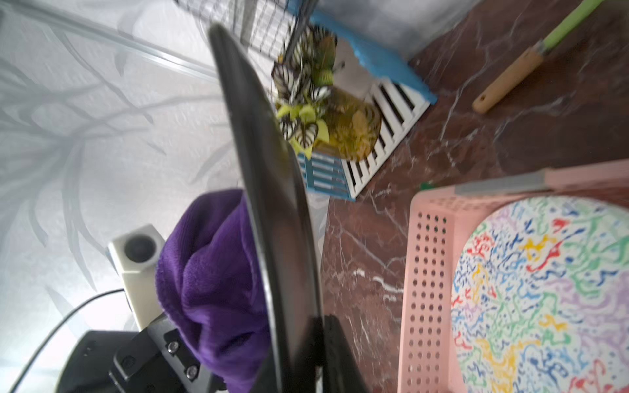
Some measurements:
(1) Where along the depth axis is the surface at [139, 324], counting from the camera, in centimetres? Just the number.
Solution: 17.8
(2) How much farther away does the surface at [104, 194] sit than the surface at [401, 210], in centimetres? Just the number.
Solution: 15.6
(3) From this vantage point, how far off is the surface at [140, 192], in centimetres? Just the number.
Solution: 63.2
(4) The surface at [539, 211] and the surface at [441, 368]: how much farther off is the second one, in centimetres? Just the number.
Solution: 9.6
(5) Depth of the surface at [386, 310] from the viewer, in centimetres? Just the number.
Solution: 43.9
